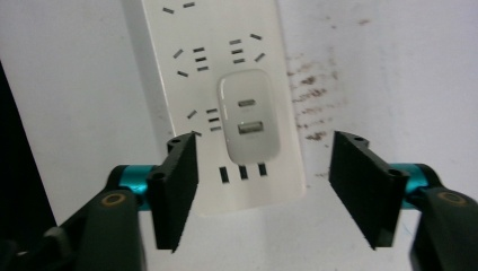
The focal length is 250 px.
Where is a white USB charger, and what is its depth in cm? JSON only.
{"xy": [250, 114], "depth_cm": 17.1}
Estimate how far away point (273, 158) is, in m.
0.175
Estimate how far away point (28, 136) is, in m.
0.206
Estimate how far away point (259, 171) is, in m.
0.176
